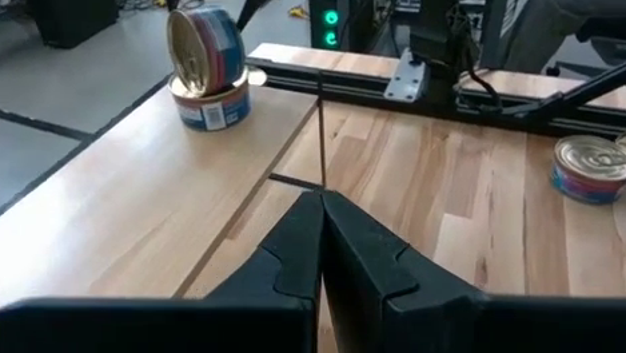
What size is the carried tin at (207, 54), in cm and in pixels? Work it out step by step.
Actual size ≈ 8.2 cm
Endpoints: (196, 10), (217, 93)
Size in the image = √((217 − 196)² + (93 − 10)²) = 86 px
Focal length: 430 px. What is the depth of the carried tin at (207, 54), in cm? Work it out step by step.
Depth = focal length × actual size ÷ size in the image = 430 × 8.2 ÷ 86 = 41.0 cm
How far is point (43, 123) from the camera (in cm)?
237.4
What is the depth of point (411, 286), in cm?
6.0
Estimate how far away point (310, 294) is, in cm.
5.9
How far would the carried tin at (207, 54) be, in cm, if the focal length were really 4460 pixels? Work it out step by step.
Depth = focal length × actual size ÷ size in the image = 4460 × 8.2 ÷ 86 = 425.3 cm
